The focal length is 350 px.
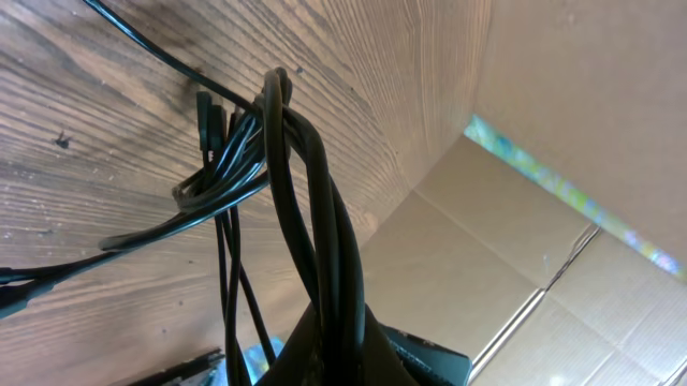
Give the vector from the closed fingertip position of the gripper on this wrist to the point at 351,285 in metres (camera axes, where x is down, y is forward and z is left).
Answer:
(-0.014, -0.020, -0.002)

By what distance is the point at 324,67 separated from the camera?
318 mm

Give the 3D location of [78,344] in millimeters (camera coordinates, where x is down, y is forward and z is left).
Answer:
(142, 323, 248)

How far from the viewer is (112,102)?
0.20 m

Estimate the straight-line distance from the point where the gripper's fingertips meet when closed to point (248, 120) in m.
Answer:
0.16

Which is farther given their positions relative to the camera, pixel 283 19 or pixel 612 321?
pixel 612 321

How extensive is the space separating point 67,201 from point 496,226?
3.087 ft

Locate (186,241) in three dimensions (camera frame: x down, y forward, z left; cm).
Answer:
(4.7, 34.1, 15.5)

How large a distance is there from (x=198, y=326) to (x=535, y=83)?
2.277 feet

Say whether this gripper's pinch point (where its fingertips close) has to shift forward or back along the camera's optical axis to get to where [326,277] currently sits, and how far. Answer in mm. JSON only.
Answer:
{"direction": "back", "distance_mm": 20}

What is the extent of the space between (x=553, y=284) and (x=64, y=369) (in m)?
0.98

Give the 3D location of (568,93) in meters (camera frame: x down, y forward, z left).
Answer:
(-0.170, 0.590, -0.382)

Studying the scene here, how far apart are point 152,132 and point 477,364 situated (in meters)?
0.94

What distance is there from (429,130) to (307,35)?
49.4 centimetres

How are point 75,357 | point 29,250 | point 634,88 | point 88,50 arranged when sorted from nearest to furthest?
point 88,50 < point 29,250 < point 75,357 < point 634,88

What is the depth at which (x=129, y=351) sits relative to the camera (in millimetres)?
402

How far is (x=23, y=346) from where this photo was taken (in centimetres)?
27.1

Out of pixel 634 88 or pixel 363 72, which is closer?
pixel 363 72

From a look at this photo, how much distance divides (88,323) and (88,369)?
0.10m

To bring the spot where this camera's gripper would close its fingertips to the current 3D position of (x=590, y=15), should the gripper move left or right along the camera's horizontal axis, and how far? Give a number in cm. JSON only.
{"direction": "right", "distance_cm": 30.8}

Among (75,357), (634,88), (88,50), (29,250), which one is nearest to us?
(88,50)

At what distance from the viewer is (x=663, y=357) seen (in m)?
0.80

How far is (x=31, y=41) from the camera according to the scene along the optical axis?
0.498ft

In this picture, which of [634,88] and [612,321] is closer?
[634,88]

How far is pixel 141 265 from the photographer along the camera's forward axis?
0.31 meters

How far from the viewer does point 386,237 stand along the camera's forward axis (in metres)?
1.01

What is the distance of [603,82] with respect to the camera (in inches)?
20.02
